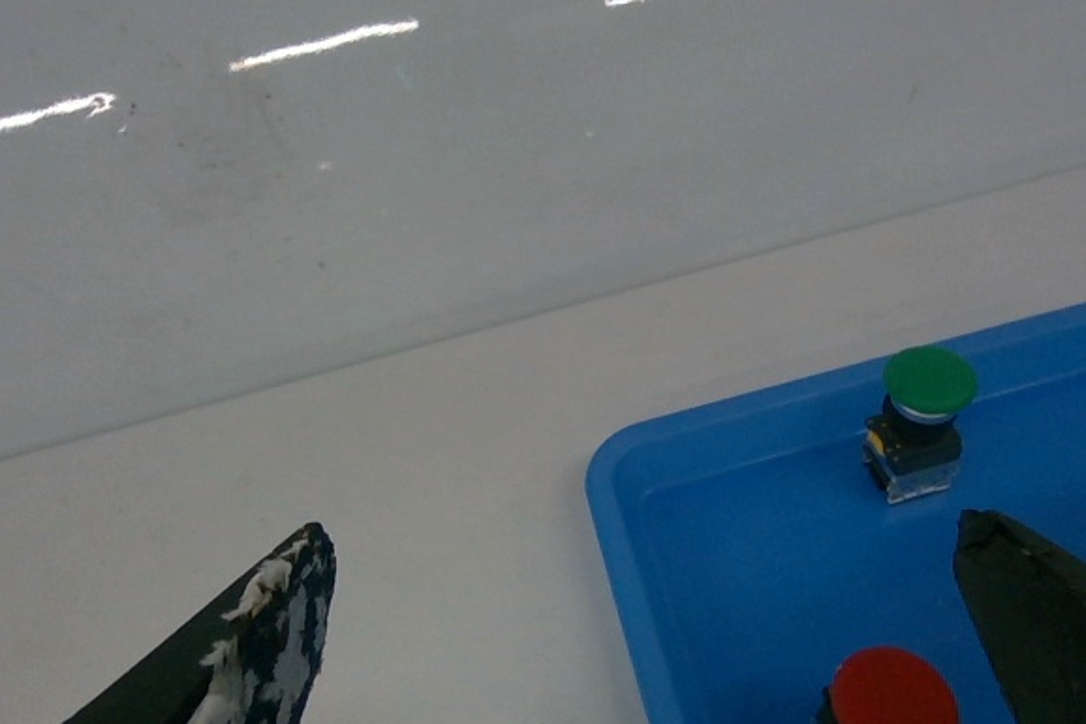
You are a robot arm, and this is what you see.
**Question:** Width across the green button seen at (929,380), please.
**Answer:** 3.8cm

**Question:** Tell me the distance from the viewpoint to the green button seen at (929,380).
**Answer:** 33.2cm

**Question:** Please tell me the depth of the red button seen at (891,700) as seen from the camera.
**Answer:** 24.2cm

